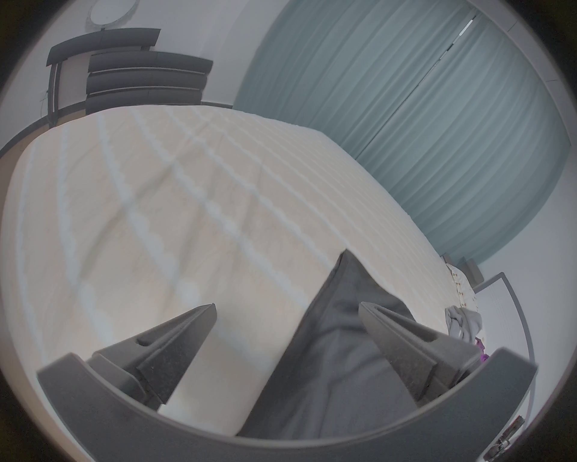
(1) how far away is the spot at (282, 359) from the spot at (195, 324)
1) 92 mm 2) 50 mm 3) 170 mm 4) 312 mm
Solution: 1
(2) the depth at the spot at (256, 321)?
1) 259 mm 2) 128 mm
Solution: 2
(3) How far away from the viewer does the spot at (188, 135) sit?
1) 340 mm 2) 158 mm 3) 232 mm 4) 499 mm
Solution: 3
(4) What is the true 3D distance from the spot at (163, 206) to the spot at (256, 321)?
1) 48 mm 2) 151 mm 3) 27 mm 4) 85 mm
Solution: 2
(5) Depth-wise, the spot at (195, 324) or the spot at (299, 284): which comes first?
1) the spot at (195, 324) 2) the spot at (299, 284)
Solution: 1
(6) what is distance of the spot at (163, 206) to the camera
1) 140 mm 2) 34 mm 3) 69 mm
Solution: 1
(7) How far is the spot at (282, 359) from me, looking through this camera?
1) 65 mm 2) 116 mm
Solution: 2
